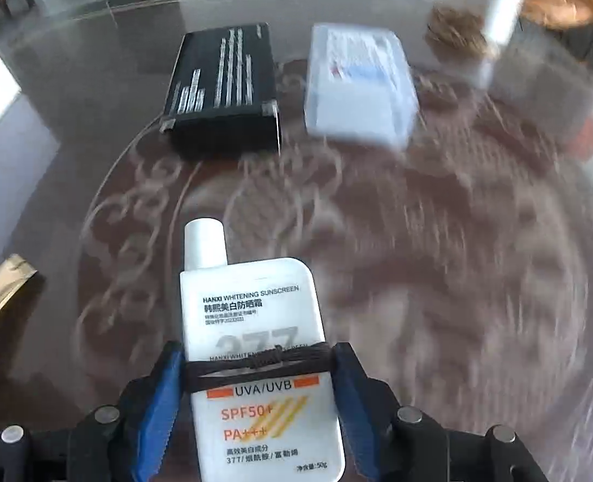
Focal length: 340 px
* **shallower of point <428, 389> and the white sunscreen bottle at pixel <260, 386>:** the white sunscreen bottle at pixel <260, 386>
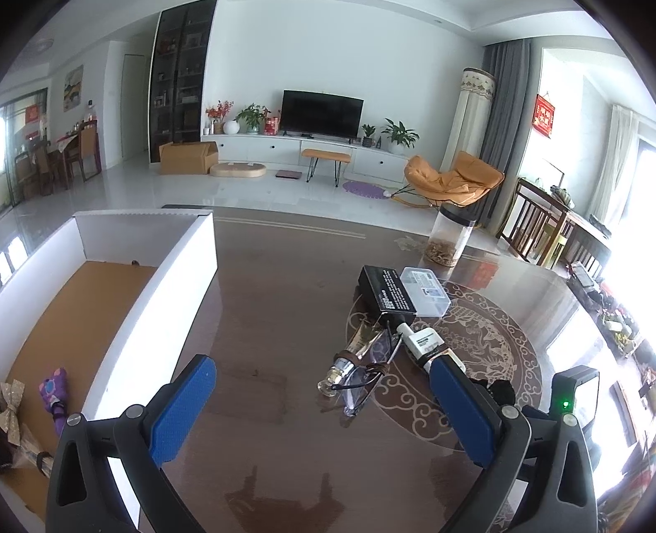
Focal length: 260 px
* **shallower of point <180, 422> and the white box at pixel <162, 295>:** point <180, 422>
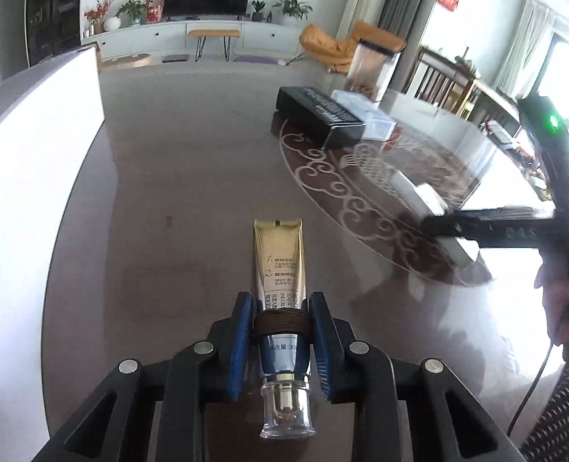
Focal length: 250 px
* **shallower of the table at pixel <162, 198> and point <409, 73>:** the table at pixel <162, 198>
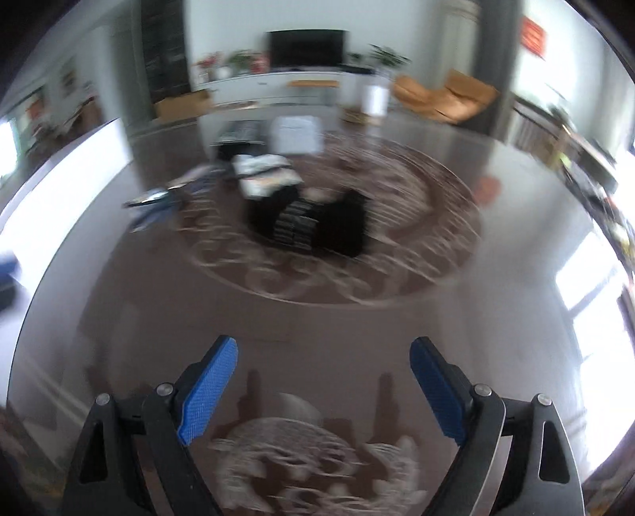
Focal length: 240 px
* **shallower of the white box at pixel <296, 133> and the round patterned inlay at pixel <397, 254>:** the round patterned inlay
